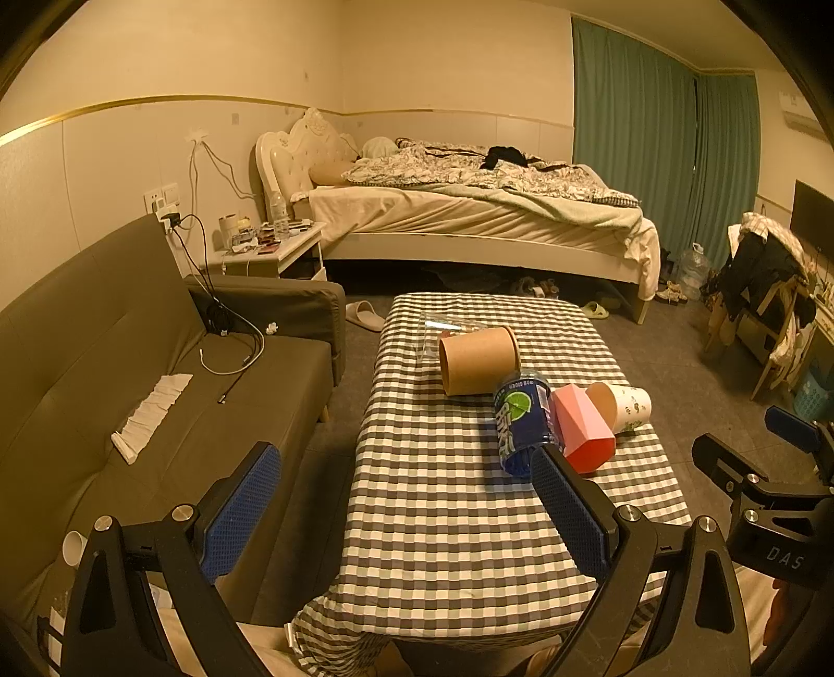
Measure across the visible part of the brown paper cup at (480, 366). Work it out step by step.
Actual span ≈ 7.5 cm
Opposite edges: (475, 331), (484, 393)
Span in the image = √((484 - 475)² + (393 - 331)²) = 63 px
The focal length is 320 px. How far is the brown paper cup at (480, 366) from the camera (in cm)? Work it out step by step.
Distance = focal length · actual span / span in the image = 320 · 7.5 / 63 = 38.1 cm
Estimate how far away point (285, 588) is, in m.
0.596
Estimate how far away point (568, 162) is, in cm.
225.8
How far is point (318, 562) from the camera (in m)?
0.664
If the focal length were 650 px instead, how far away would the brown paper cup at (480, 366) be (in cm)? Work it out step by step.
Distance = focal length · actual span / span in the image = 650 · 7.5 / 63 = 77.4 cm
